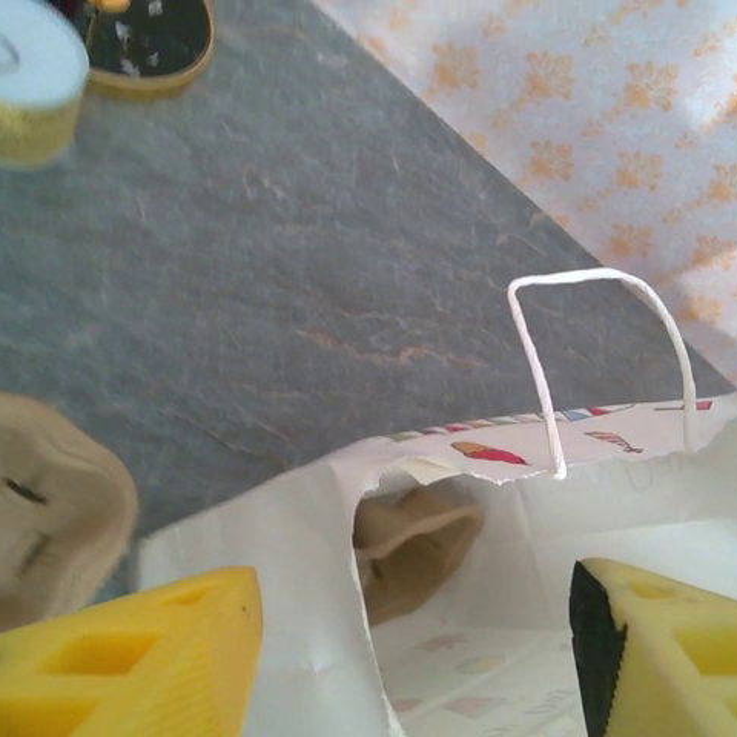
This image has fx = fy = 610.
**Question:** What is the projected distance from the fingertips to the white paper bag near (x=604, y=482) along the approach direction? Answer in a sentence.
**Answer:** The remaining forward travel before the fingers are even with the white paper bag near (x=604, y=482) is 0.192 m.

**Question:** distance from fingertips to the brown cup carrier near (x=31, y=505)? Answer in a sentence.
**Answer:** The gap between the jaw tips and the brown cup carrier near (x=31, y=505) is about 0.287 m.

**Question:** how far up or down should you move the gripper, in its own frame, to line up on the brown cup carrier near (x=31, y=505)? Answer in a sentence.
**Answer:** The gripper's vertical error to the brown cup carrier near (x=31, y=505), expressed in its own frame, is 0.122 m down.

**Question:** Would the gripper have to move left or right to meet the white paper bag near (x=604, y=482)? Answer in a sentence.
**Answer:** The white paper bag near (x=604, y=482) is positioned to the gripper's right.

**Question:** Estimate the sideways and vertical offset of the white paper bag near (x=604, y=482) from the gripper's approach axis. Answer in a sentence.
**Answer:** To line the gripper up with the white paper bag near (x=604, y=482) in its own frame, it should move 0.100 m right and 0.120 m down.

